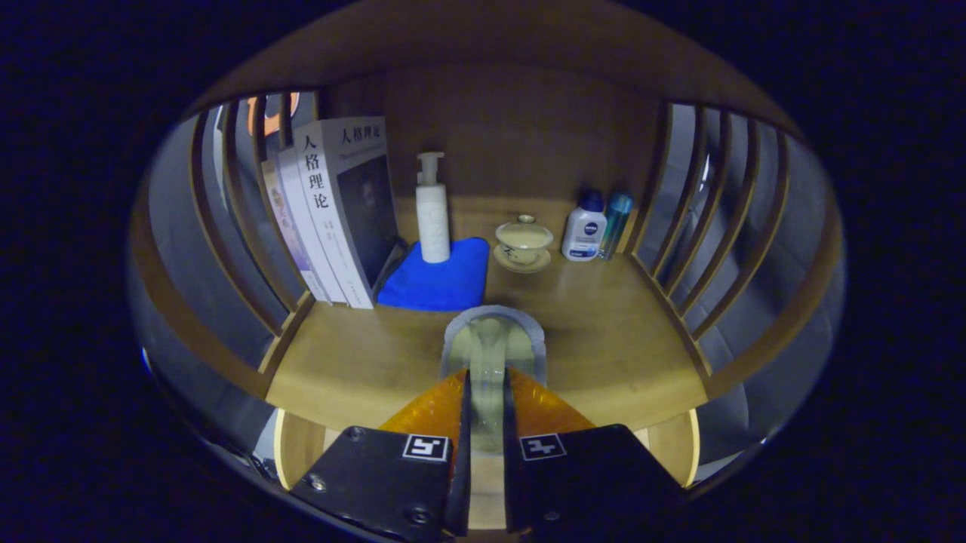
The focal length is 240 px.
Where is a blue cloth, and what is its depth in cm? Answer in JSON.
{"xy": [427, 287], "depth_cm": 30.4}
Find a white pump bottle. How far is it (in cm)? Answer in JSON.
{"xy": [431, 191], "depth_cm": 29.9}
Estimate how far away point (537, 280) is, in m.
0.350
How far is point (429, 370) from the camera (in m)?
0.226
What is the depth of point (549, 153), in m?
0.303
